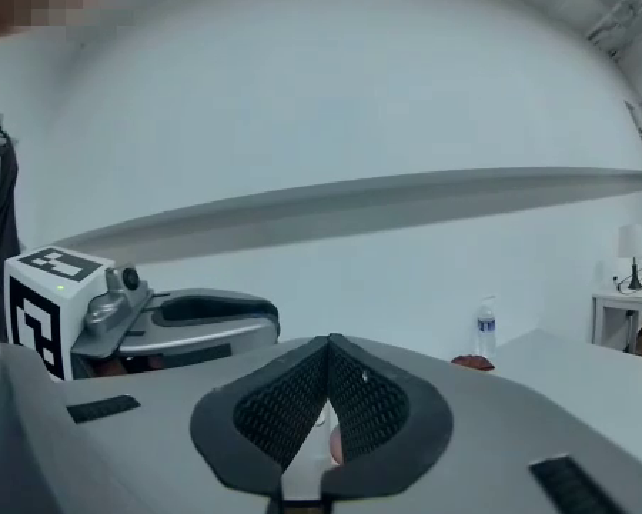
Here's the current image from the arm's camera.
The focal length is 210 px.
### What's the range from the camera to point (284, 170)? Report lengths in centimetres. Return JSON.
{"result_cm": 53.0}

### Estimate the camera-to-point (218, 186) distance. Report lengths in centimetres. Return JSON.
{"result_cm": 52.1}

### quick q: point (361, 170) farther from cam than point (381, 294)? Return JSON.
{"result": false}

